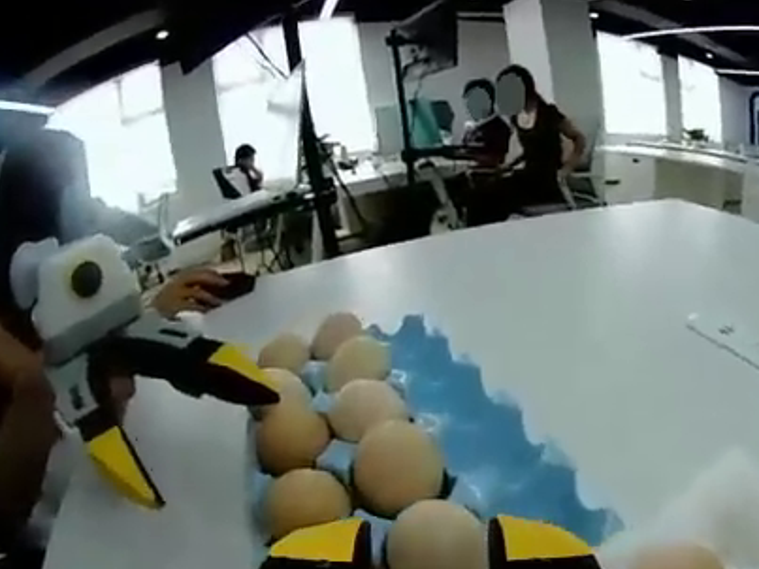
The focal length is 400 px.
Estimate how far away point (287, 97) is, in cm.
66.9
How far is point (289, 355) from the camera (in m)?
0.271
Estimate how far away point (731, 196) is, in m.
2.202
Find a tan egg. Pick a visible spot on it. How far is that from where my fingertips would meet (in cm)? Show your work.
Where the fingertips would meet: at (462, 496), depth ≈ 12.8 cm
Tan egg: at (398, 460), depth ≈ 16.3 cm
Ahead = object depth − fingertip depth = 16.3 − 12.8 = 3.5 cm
Right of the fingertips ≈ -2.5 cm
Down from the fingertips ≈ -0.2 cm
Total distance = √(ahead² + right² + down²) = √(3.5² + (-2.5)² + (-0.2)²) = 4.3 cm
